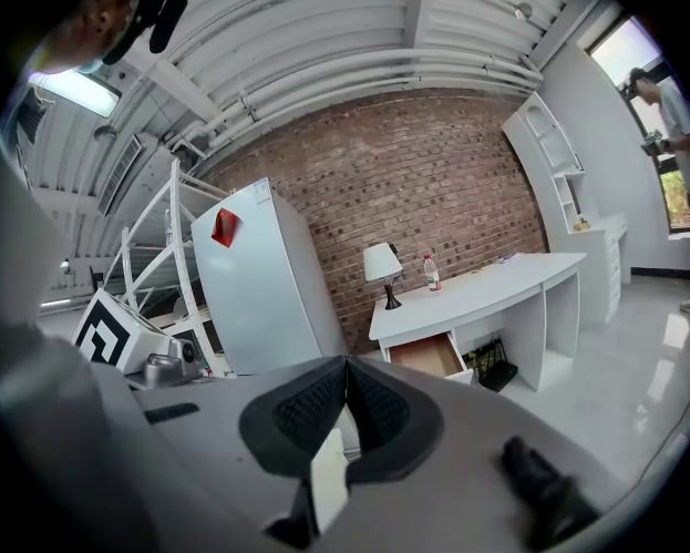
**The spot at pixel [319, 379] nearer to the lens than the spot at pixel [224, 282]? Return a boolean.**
true

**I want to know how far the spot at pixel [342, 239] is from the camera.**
122.8 cm

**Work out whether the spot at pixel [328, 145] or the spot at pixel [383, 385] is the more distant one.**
the spot at pixel [328, 145]

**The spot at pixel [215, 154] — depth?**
122.1 cm

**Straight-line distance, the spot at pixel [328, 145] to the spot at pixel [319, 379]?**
159.6 cm

